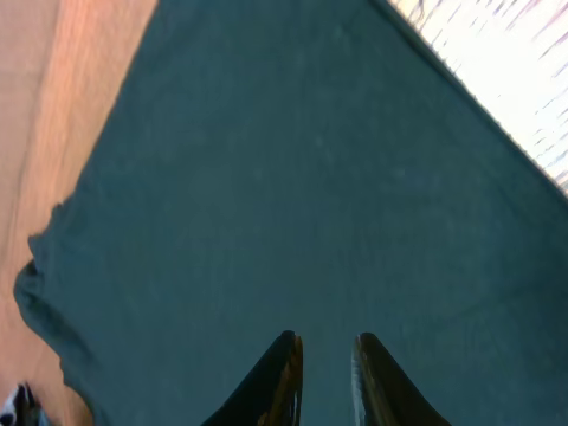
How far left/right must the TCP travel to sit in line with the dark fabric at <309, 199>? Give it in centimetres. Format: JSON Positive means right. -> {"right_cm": -1.2}
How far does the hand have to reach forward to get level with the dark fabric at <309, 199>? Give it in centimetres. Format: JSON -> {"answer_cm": 17.6}
